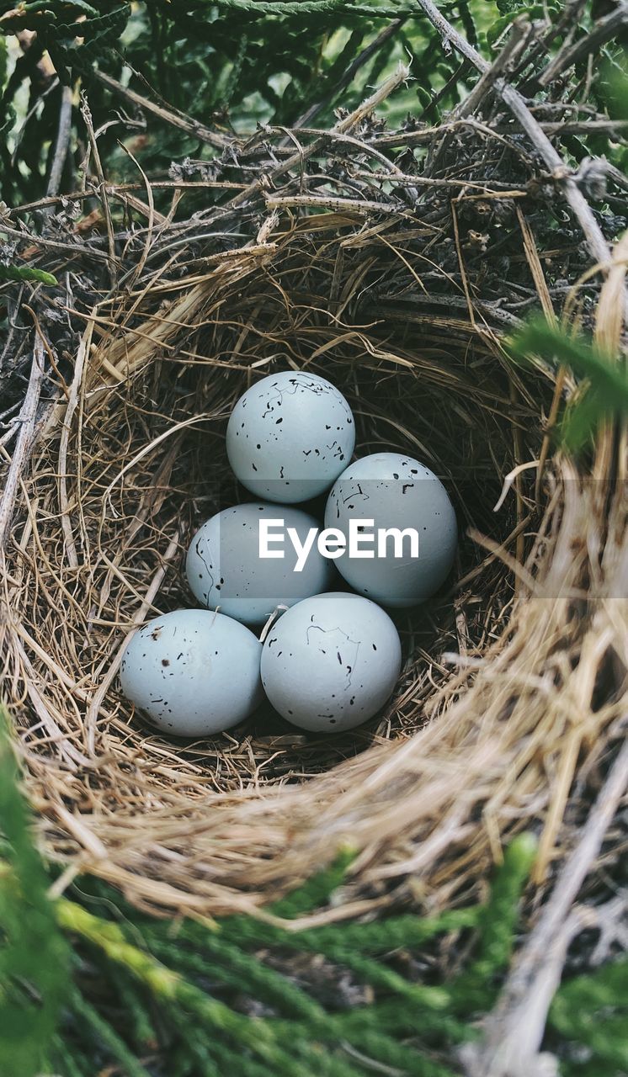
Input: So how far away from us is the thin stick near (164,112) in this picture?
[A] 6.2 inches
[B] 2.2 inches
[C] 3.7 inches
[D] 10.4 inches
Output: [A]
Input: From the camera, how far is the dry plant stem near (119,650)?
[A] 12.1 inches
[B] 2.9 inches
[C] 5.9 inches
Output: [C]
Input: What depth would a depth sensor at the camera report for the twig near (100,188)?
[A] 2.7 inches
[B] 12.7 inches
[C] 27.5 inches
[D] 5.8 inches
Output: [D]
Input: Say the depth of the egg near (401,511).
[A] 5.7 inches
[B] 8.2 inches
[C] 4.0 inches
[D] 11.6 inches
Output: [A]
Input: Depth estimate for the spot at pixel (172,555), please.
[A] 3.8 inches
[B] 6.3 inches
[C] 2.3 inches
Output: [B]
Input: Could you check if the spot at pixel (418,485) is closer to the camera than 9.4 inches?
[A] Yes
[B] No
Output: [A]
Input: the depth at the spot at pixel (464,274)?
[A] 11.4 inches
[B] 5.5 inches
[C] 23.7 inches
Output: [B]
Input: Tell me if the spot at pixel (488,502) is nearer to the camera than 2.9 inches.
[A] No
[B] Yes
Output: [A]
